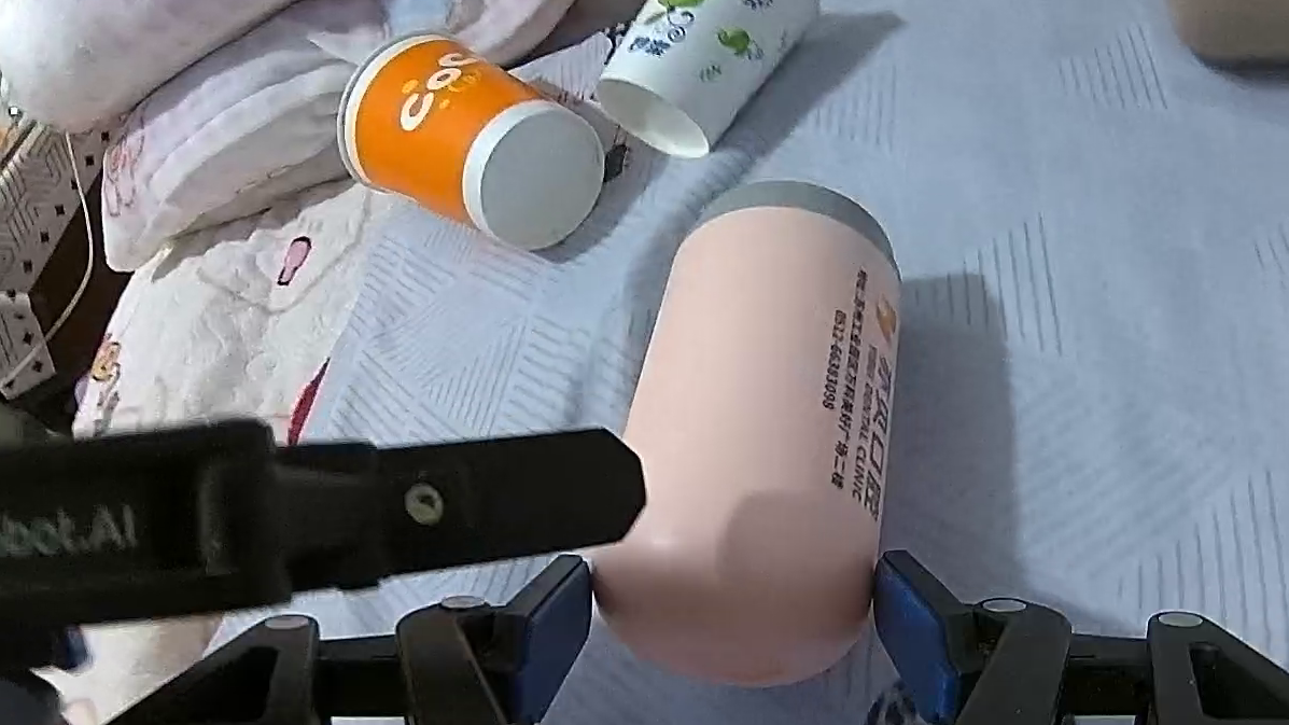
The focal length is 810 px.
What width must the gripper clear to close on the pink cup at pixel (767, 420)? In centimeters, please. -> about 5.0 centimeters
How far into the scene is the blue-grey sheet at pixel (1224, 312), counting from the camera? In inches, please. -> about 7.3 inches
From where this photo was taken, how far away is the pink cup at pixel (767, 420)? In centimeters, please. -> about 13.9 centimeters
